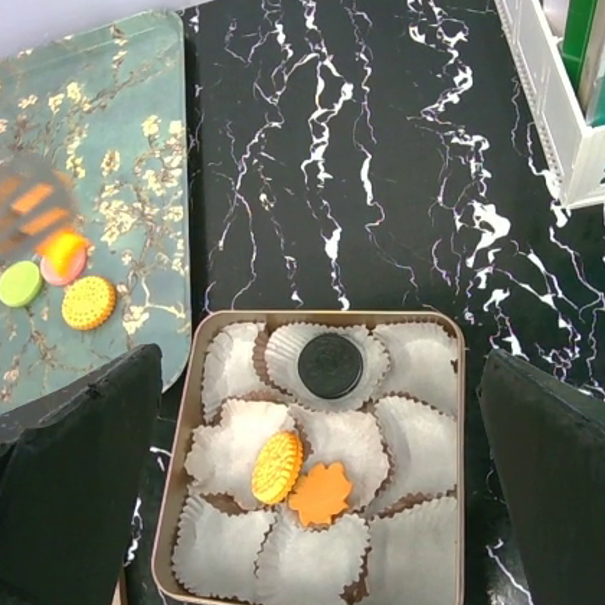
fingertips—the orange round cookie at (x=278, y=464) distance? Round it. Roughly 9 inches.
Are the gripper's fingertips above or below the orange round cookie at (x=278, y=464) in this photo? Above.
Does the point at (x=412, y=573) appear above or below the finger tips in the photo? Below.
